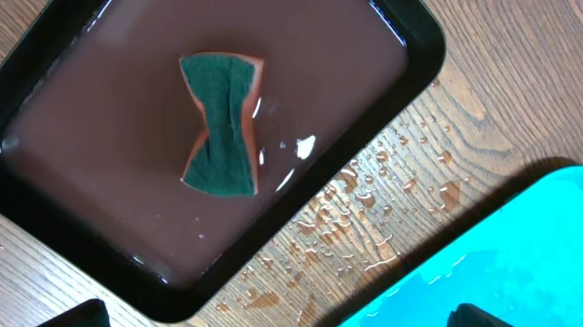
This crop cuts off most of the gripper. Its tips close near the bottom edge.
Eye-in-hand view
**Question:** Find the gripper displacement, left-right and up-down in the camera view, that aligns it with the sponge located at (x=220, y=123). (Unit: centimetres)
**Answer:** left 3.7 centimetres / up 1.5 centimetres

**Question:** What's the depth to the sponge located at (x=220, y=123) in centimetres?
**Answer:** 22.2 centimetres

